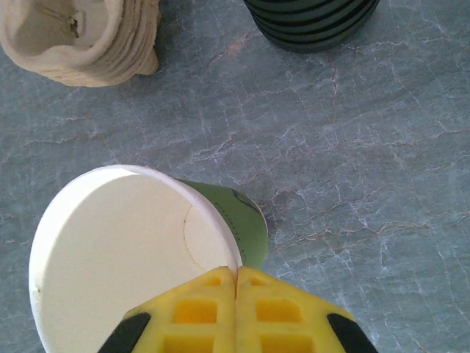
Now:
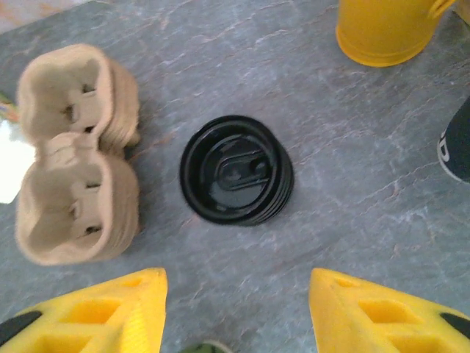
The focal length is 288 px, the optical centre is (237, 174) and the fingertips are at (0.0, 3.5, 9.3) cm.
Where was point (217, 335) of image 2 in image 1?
[244, 194]
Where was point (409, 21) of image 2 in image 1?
out of view
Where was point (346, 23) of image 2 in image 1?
out of view
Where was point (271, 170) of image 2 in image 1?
out of view
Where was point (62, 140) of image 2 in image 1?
out of view
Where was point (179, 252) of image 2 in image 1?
[205, 94]
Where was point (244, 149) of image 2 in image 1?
out of view
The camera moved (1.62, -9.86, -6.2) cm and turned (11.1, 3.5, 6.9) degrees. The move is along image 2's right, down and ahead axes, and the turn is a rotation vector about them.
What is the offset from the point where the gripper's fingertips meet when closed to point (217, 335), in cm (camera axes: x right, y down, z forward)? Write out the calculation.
In image 1: (244, 194)
Lens distortion: small
With the camera's turn undone = (244, 194) rotated by (-11.1, -3.5, -6.9) degrees = (232, 251)
Disparity in y = 251 - 335 = -84 px
Pixels from centre = 251 - 174 = 77 px
Depth = (focal length * move down - pixels from centre * move ahead) / disparity = (288 * (-9.86) - 77 * (-6.2)) / (-84) = (-2839.68 - (-477.4)) / (-84) = -2362.28 / (-84) = 28.1 cm
Right of the camera ~ -2.1 cm
Down from the camera ~ 15.9 cm
Offset = (right, down, depth) - fingertips = (-2.1, 15.9, 28.1) - (0.0, 3.5, 9.3) = (-2.1, 12.4, 18.8) cm
Would the fingertips close on that exact spot? no
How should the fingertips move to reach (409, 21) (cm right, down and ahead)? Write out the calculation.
In image 1: out of view, so can't triangulate
Depth by eye ~ 22.9 cm
Right of the camera ~ 13.8 cm
Down from the camera ~ -12.3 cm
Offset = (right, down, depth) - fingertips = (13.8, -12.3, 22.9) - (0.0, 3.5, 9.3) = (13.8, -15.8, 13.6) cm
Would the fingertips close on that exact spot? no
